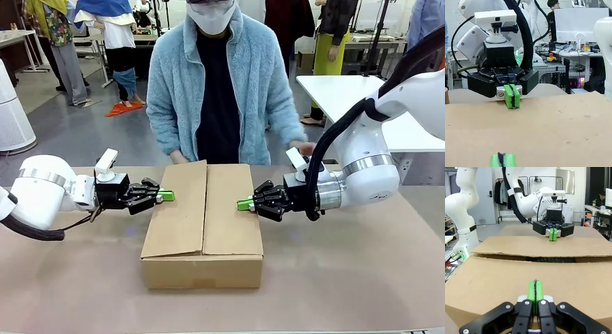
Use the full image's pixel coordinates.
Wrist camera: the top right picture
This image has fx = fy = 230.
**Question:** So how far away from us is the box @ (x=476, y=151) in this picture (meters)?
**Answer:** Depth: 0.180 meters.

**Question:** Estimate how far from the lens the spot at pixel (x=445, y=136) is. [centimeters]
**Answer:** 20.9 centimeters or so.

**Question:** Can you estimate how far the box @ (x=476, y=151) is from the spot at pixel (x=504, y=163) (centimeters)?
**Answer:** About 5.3 centimeters apart.

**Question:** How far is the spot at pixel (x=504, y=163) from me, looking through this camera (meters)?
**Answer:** Maybe 0.135 meters.

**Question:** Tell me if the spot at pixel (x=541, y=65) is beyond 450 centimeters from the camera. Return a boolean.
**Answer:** False

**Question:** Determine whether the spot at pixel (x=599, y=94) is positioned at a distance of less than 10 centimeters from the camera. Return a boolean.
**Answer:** False

